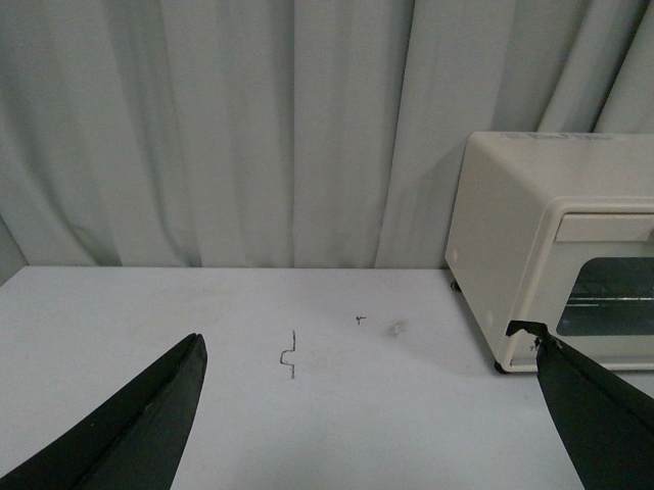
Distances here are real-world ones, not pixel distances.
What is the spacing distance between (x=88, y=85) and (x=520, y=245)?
0.46m

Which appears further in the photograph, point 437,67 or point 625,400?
point 437,67

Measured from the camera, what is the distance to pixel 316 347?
1.500 ft

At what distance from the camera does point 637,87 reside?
44.7 cm

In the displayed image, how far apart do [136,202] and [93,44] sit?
7.10 inches

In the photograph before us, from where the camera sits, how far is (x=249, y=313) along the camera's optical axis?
504 mm

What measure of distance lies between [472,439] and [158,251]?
44.5cm

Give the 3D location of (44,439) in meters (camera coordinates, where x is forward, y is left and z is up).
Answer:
(0.353, 0.247, -0.165)

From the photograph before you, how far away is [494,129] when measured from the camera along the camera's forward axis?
0.49 m

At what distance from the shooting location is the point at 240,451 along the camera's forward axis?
34.7 cm

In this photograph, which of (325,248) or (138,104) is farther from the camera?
(325,248)

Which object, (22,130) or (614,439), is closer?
(614,439)

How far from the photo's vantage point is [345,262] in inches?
22.91

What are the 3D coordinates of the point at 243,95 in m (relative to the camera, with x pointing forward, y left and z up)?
(0.446, 0.091, 0.171)

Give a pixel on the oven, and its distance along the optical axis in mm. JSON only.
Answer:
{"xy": [521, 235], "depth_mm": 353}

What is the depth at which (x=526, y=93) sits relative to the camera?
0.47 meters

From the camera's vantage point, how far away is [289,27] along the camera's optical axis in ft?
1.36

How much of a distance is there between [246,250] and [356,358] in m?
0.22
